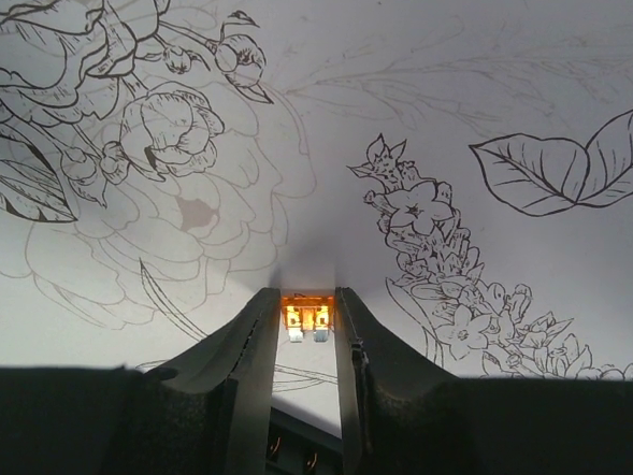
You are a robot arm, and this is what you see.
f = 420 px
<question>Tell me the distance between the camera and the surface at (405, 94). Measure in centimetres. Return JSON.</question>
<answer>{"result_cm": 12.4}</answer>
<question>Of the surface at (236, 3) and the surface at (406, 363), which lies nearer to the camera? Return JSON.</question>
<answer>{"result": "surface at (406, 363)"}</answer>
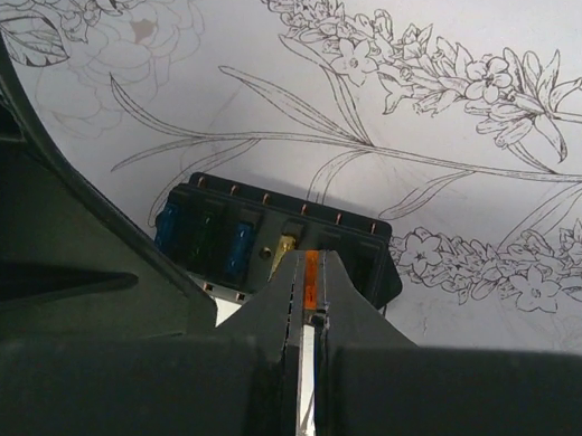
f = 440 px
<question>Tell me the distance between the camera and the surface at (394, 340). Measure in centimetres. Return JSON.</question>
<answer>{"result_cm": 7.7}</answer>
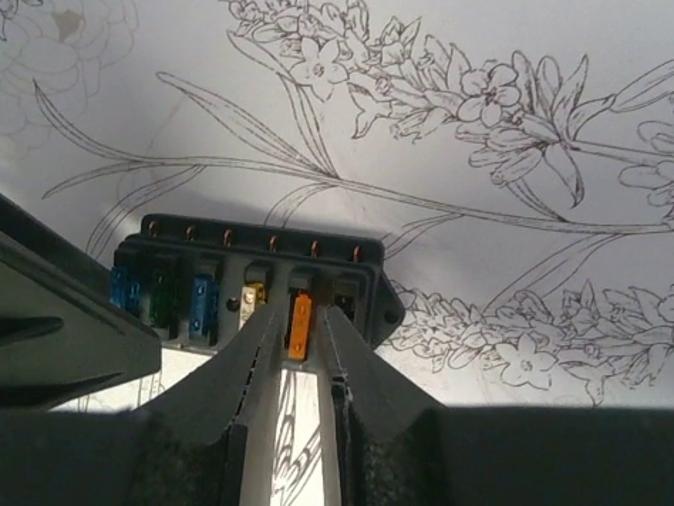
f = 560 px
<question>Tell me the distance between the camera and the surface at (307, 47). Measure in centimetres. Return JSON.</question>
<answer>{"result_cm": 20.6}</answer>
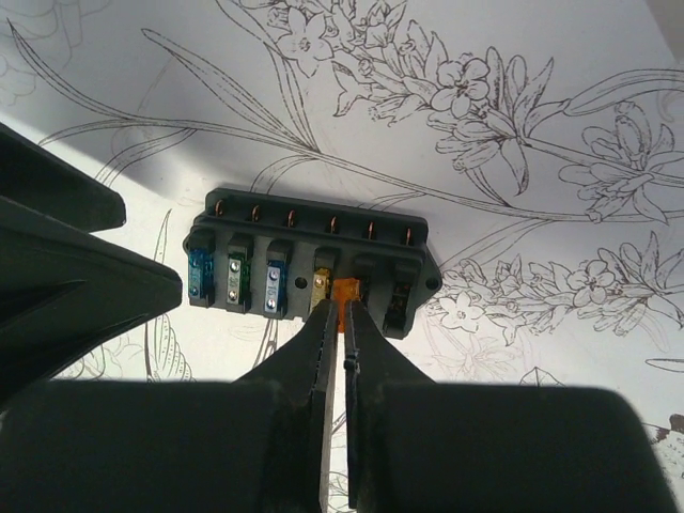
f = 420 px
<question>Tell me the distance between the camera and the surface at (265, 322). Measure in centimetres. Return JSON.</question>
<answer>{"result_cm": 20.5}</answer>
